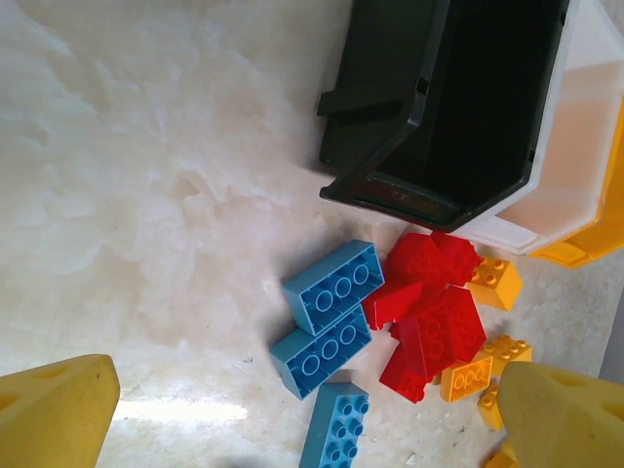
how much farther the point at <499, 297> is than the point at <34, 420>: 0.272 m.
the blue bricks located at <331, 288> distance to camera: 0.239 m.
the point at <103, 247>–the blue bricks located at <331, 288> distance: 0.129 m.
